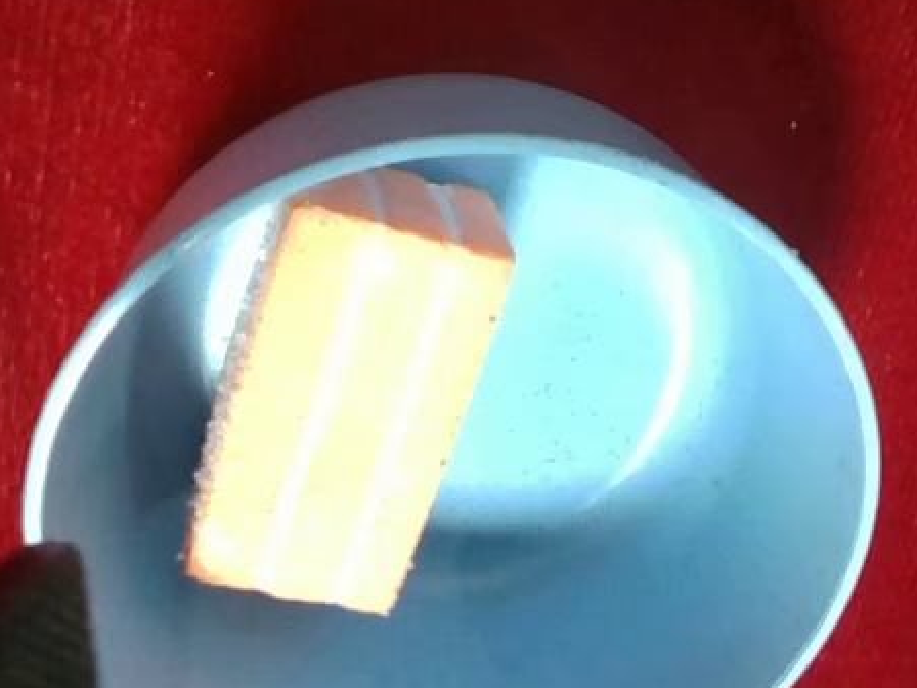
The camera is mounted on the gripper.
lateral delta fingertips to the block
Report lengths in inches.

1.1 left

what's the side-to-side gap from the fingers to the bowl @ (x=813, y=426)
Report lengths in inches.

1.6 right

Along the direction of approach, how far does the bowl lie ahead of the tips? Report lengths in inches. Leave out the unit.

2.4

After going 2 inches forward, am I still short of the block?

Yep

